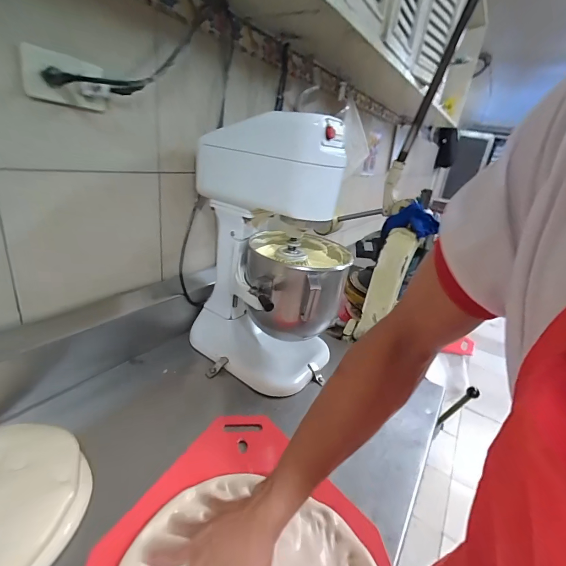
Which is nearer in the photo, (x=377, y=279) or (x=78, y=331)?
(x=78, y=331)

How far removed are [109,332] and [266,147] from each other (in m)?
0.515

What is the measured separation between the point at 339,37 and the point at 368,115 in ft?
2.401

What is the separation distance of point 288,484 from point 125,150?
0.650 meters

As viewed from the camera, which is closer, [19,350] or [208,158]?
[19,350]

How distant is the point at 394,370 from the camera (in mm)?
330

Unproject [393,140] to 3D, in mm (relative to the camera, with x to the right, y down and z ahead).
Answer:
(666, -859, 1918)

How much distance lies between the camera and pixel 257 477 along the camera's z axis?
1.679ft

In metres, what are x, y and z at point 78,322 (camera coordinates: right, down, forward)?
(-0.417, 0.080, 0.650)

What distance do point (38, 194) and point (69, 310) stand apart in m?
0.230

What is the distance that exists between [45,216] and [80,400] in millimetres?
368

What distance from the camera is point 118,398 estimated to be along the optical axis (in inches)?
27.24

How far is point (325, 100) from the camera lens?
116.2 cm

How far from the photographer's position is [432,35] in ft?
3.670

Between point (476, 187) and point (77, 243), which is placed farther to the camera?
point (77, 243)

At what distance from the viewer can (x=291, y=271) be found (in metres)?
0.627

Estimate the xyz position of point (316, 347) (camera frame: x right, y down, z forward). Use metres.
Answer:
(0.089, 0.172, 0.843)

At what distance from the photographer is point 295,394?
2.389 feet

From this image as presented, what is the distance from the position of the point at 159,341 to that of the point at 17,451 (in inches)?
14.12

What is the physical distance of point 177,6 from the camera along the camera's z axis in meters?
0.667

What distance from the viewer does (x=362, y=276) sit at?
1194 mm

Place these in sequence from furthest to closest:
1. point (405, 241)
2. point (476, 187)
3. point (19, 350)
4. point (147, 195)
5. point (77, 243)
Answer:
point (405, 241)
point (147, 195)
point (77, 243)
point (19, 350)
point (476, 187)

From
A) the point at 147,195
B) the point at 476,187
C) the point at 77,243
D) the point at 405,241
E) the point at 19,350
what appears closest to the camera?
the point at 476,187
